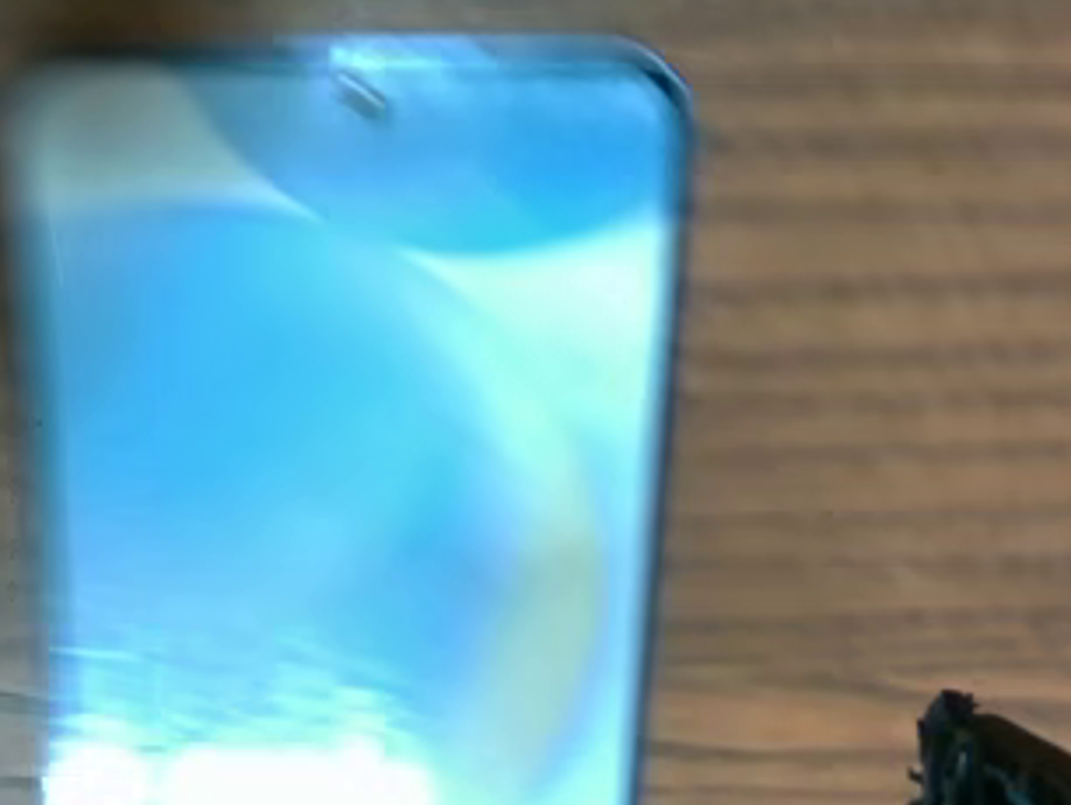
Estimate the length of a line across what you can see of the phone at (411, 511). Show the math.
Physical size ≈ 7.5 cm
Edge pixels: (33, 511), (656, 511)
Size in pixels = 656 - 33 = 623 px
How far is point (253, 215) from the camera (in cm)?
12.3
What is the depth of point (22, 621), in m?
0.14
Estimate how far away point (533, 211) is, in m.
0.13
